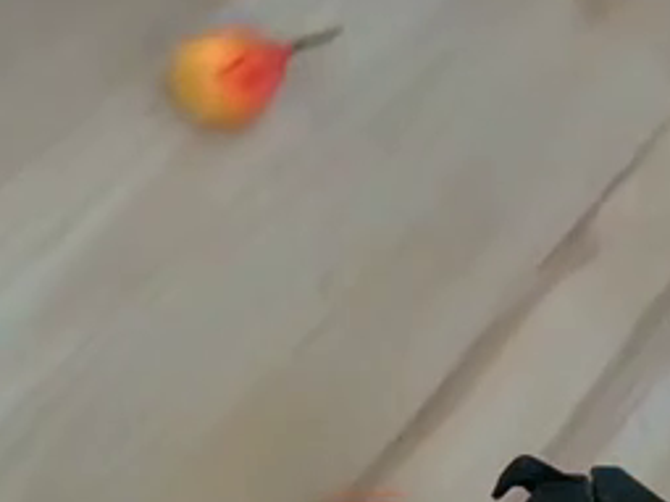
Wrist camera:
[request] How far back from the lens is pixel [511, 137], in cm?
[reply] around 31.9 cm
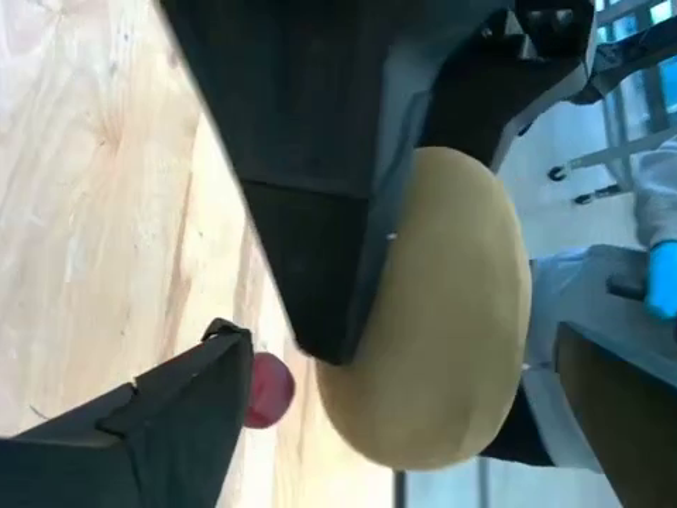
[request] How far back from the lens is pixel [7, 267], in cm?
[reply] around 23.6 cm
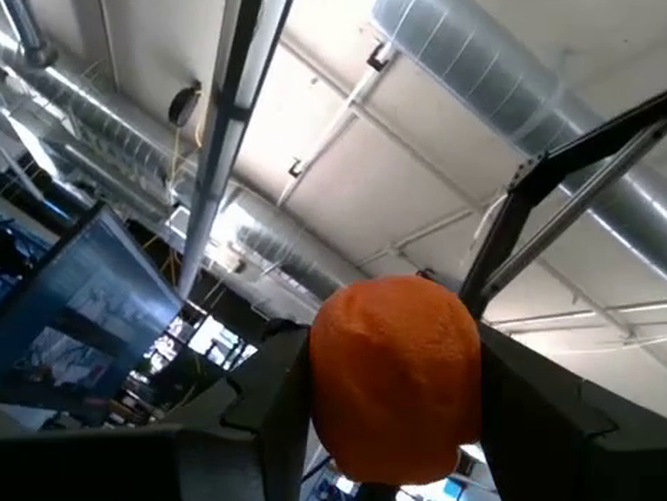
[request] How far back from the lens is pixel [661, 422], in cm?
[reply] around 5.9 cm
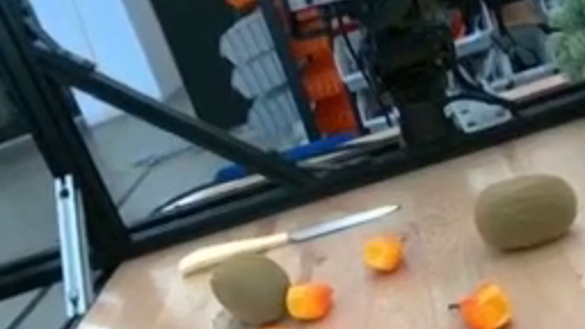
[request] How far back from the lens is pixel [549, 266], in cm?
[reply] around 47.5 cm
